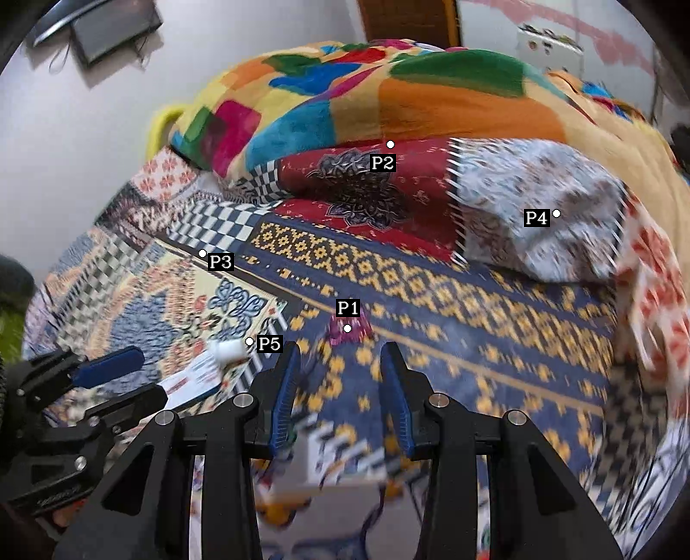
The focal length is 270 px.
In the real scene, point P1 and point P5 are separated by 6.5cm, point to point.
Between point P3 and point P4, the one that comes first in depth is point P4.
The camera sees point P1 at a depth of 15.6cm.
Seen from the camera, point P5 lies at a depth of 16.5cm.
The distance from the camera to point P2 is 22.4cm.
